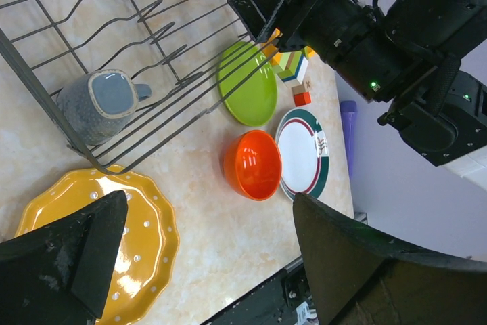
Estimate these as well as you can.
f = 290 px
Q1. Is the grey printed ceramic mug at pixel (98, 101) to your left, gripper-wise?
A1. Yes.

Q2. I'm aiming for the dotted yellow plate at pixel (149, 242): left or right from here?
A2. Left.

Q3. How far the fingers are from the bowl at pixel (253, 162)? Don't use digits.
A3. Thirty-five centimetres.

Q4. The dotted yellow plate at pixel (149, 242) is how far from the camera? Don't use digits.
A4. Thirty-eight centimetres.

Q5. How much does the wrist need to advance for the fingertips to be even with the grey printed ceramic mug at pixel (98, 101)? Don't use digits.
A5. Twelve centimetres.

